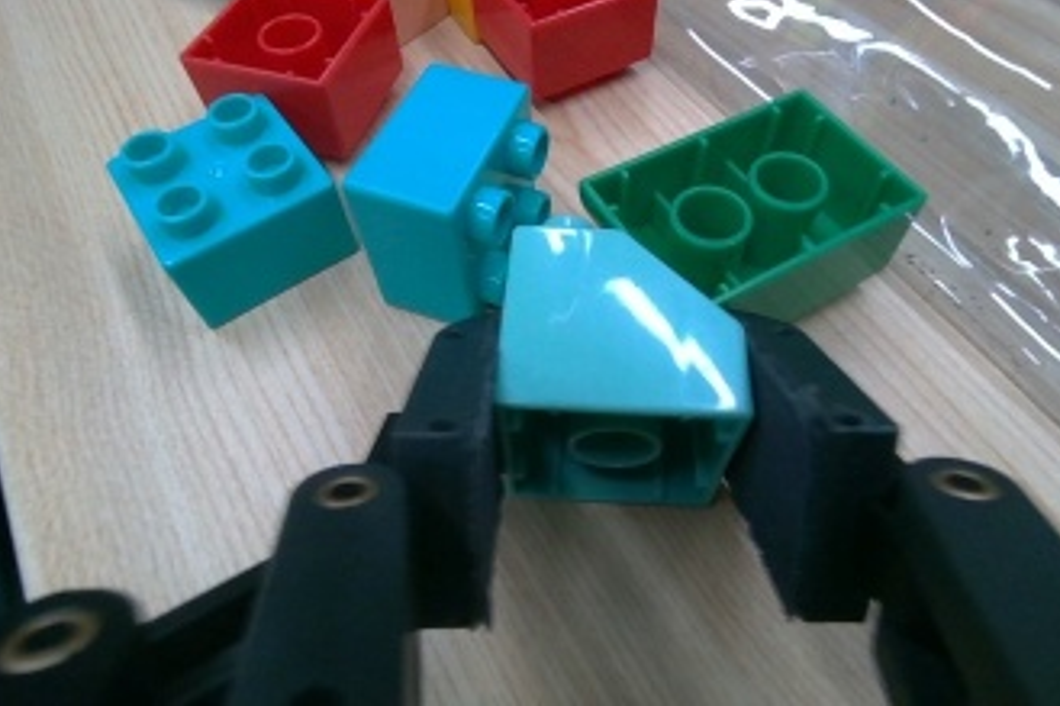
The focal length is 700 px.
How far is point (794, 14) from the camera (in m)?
0.180
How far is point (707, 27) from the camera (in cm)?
17.8
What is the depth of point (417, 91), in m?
0.117
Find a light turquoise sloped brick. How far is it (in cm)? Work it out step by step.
Pixel: (620, 365)
Edges: (497, 357), (748, 367)
Size in the image = sqrt((748 - 497)^2 + (367 - 357)^2) = 251 px
True size: about 2.9 cm
Distance from the camera = focal length * true size / size in the image = 700 * 2.9 / 251 = 8.1 cm
